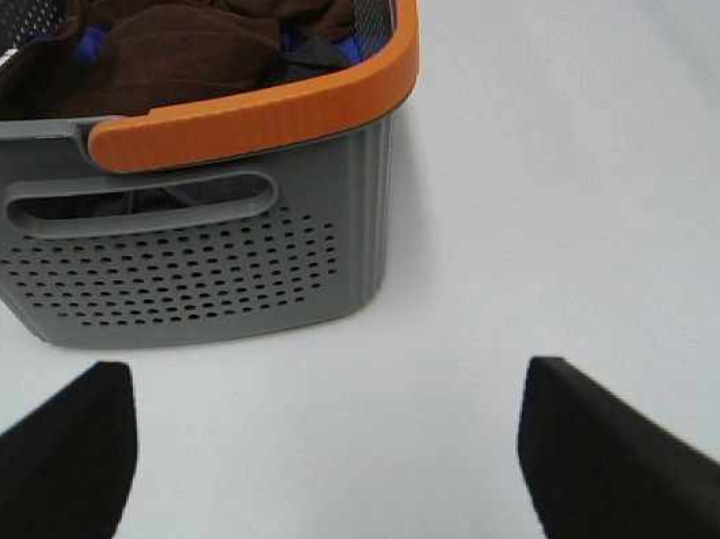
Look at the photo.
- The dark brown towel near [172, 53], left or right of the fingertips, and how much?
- 8.8 cm to the left
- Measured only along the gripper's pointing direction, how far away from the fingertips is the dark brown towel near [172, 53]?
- 31.7 cm
